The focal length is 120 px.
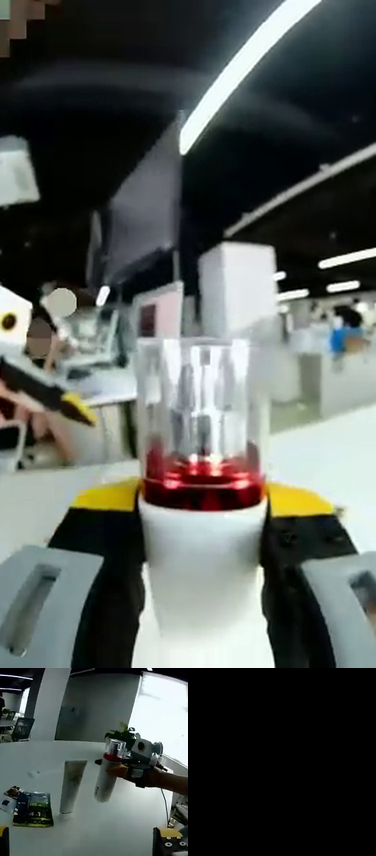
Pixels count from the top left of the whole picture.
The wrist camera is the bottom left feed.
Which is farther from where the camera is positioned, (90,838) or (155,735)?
(155,735)

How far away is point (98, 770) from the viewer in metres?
0.746

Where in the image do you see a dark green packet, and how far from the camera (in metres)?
(33,808), 0.310 metres

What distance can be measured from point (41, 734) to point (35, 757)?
2.360 meters

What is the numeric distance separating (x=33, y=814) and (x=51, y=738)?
9.755 ft

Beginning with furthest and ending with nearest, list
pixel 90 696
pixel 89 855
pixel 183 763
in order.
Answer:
pixel 90 696 > pixel 183 763 > pixel 89 855

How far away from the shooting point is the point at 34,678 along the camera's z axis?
2281mm

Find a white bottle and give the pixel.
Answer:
[105,781]

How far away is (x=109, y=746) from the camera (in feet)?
0.893

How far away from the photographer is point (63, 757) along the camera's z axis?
2.624 feet

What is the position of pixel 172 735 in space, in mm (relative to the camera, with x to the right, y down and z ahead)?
(1615, -583, 2018)

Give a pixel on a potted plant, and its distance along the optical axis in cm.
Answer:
(121, 733), 109.5 cm

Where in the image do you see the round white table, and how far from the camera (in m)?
(125,832), 0.326 m

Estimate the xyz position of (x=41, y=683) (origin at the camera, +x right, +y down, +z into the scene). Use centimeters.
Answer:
(-112.1, -186.1, 212.1)

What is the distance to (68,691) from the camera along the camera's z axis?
335.2cm

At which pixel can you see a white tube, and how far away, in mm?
(71, 785), 277 mm

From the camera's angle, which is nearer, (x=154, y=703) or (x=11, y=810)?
(x=11, y=810)

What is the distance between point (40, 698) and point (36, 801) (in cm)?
272.6

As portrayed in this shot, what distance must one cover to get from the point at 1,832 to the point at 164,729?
8.773ft

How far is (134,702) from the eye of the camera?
7.742ft

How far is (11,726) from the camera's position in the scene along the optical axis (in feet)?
5.999

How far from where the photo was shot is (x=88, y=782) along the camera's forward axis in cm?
56.7
